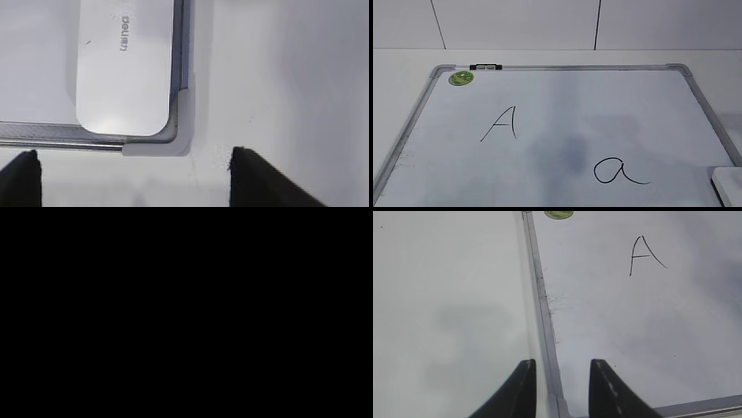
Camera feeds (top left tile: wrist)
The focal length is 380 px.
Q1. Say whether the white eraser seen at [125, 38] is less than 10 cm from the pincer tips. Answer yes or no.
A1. no

